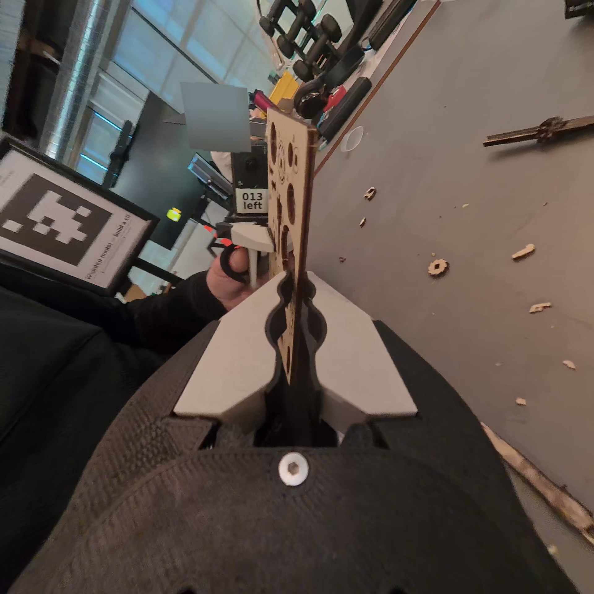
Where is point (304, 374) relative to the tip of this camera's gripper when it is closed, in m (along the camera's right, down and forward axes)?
(0.008, 0.098, 0.114)

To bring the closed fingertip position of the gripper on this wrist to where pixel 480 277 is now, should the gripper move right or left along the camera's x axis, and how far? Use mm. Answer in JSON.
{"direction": "right", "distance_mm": 120}

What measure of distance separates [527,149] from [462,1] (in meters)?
0.386

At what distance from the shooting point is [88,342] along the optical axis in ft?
0.832

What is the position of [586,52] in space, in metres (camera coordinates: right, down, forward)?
(0.205, -0.173, 0.176)

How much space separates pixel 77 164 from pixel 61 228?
16.694 feet

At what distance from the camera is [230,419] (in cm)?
6.3

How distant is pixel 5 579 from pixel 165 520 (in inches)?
7.69

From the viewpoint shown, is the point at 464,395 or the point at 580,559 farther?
the point at 464,395

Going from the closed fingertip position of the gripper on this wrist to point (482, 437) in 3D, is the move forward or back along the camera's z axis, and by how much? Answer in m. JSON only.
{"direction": "back", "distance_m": 0.093}

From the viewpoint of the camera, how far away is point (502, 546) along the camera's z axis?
40 mm

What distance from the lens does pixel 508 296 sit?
14.6cm

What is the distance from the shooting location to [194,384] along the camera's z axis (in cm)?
7.0

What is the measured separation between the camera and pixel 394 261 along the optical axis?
0.769 feet

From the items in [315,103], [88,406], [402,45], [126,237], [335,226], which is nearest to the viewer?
[88,406]

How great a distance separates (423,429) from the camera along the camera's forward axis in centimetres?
6.0

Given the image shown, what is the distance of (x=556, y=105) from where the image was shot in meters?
0.177

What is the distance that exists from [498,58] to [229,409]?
38.9cm

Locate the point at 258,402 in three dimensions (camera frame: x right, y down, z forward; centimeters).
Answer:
(-1.1, 2.9, 6.8)

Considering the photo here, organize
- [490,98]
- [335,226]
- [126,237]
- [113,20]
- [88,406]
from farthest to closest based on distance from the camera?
[113,20]
[126,237]
[335,226]
[490,98]
[88,406]

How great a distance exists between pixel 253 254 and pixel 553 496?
0.216m

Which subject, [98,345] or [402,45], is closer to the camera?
[98,345]

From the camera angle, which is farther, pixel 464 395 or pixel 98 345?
pixel 98 345

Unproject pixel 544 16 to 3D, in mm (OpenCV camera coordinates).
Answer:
(223, -252, 224)

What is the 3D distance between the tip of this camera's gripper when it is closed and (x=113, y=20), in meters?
5.564

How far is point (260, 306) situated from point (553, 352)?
14.2 centimetres

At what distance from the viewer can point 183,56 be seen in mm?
3773
